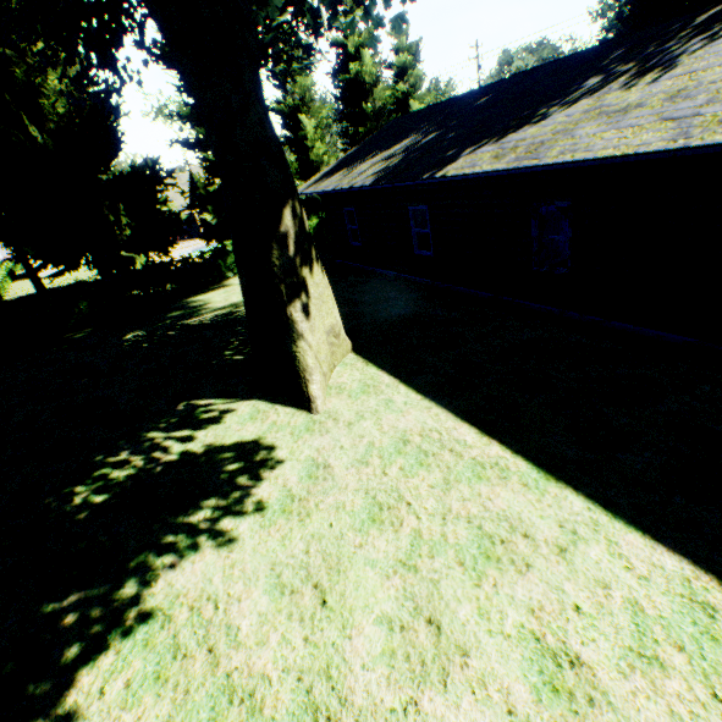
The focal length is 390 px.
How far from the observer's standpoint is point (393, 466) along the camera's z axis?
20.1 feet

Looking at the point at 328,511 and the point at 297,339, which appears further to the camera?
the point at 297,339

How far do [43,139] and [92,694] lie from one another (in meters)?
25.7

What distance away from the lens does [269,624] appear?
14.1ft

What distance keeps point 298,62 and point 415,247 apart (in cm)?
700

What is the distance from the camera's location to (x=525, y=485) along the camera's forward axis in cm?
526

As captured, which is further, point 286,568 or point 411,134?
point 411,134

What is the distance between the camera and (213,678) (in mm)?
3938

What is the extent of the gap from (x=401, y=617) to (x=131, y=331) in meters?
16.3

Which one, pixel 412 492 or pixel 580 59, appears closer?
pixel 412 492

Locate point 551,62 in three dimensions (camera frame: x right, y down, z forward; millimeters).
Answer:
(6002, -9357, 12314)

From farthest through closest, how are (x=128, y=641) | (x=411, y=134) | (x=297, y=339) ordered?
(x=411, y=134)
(x=297, y=339)
(x=128, y=641)

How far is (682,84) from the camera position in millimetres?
6655

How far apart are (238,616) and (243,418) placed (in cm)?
437

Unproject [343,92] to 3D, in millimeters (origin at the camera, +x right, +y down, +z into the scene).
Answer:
(-1150, -18457, 27134)

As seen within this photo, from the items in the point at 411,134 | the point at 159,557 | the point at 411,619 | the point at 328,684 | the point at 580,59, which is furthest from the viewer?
the point at 411,134

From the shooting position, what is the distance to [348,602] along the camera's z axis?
4.33m

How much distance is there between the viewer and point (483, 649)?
3.67 metres

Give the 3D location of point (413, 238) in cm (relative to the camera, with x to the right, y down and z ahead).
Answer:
(184, -424, 1364)

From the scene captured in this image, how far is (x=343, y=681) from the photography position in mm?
3678

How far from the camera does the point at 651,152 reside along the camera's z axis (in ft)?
18.4

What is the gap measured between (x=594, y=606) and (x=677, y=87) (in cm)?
829

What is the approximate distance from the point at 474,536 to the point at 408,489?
3.85 ft
